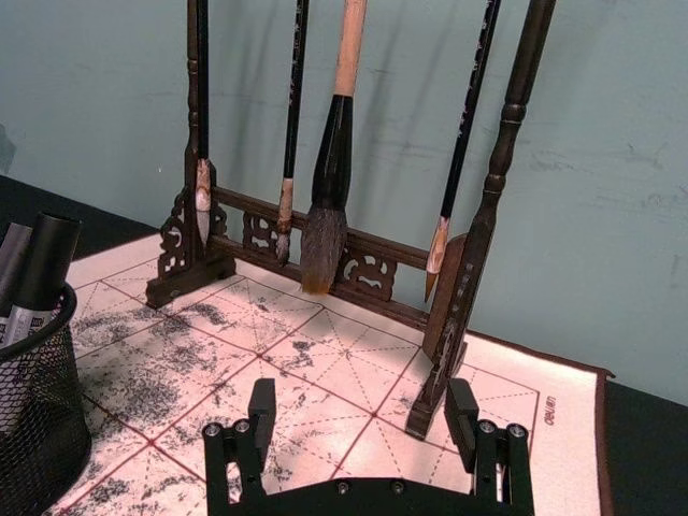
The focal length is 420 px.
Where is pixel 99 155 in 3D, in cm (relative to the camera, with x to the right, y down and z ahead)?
(-32.5, -13.8, 56.4)

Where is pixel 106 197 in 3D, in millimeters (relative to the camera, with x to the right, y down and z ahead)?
(-324, -84, 581)

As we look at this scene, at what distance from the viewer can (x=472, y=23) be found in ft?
1.100

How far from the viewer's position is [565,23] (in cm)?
30.9

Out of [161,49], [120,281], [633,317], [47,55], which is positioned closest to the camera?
[633,317]

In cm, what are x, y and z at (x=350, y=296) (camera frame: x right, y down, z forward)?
(0.7, 2.9, 32.4)

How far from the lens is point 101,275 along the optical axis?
41.4 centimetres

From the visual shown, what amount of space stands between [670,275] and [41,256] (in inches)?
16.55

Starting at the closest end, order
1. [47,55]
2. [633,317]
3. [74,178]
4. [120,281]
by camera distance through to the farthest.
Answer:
1. [633,317]
2. [120,281]
3. [47,55]
4. [74,178]

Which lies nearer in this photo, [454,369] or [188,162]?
[454,369]

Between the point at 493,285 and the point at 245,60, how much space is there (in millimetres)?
332

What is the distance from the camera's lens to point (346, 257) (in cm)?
31.9

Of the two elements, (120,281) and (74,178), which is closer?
(120,281)

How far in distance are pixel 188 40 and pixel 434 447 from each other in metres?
0.345

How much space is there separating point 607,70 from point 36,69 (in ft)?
2.180

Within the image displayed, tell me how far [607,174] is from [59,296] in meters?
0.376

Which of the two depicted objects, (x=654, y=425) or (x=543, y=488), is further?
(x=654, y=425)

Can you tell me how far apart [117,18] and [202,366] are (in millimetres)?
425

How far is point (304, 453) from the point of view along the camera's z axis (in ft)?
0.833

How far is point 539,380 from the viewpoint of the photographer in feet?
1.128

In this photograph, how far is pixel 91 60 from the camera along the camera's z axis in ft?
1.703

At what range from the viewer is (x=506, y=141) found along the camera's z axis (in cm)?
24.0

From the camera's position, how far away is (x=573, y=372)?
1.166ft
